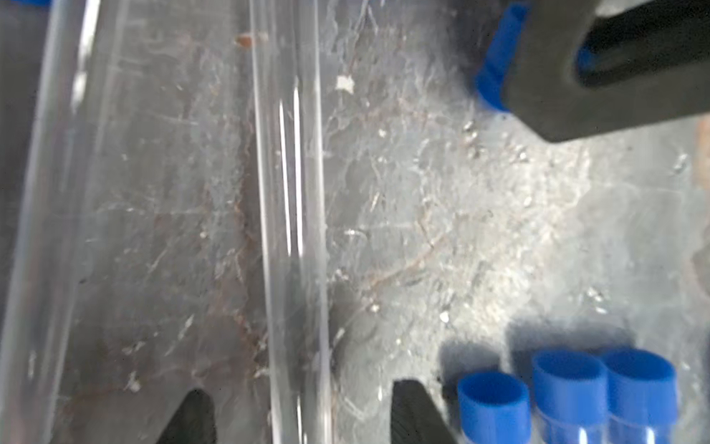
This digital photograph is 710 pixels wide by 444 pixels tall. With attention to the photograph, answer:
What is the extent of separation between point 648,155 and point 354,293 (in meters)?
0.08

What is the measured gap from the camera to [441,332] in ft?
0.41

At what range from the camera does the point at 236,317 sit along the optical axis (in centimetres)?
12.0

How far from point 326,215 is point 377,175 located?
0.01m

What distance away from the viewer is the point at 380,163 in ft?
0.38

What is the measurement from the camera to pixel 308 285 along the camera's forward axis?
120 mm

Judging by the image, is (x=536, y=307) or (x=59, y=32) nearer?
(x=59, y=32)

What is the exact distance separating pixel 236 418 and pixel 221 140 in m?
0.07

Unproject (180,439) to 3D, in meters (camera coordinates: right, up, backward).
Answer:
(-0.029, -0.032, -0.080)

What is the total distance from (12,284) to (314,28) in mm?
94

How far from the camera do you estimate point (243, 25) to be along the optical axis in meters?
0.11

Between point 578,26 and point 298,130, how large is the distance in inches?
2.37

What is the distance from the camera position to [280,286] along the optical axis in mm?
119

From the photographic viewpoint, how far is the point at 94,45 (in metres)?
0.10

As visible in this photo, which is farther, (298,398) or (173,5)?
(298,398)

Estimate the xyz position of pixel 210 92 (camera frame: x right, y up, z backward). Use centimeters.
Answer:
(-3.5, 2.9, -10.8)

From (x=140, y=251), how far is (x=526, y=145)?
3.77 inches

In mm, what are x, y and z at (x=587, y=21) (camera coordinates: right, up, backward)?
(37, 31, -79)

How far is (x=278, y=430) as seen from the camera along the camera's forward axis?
12.7 cm

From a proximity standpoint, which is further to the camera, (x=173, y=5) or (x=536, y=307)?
(x=536, y=307)

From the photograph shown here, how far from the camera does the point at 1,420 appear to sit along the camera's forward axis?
0.389 ft
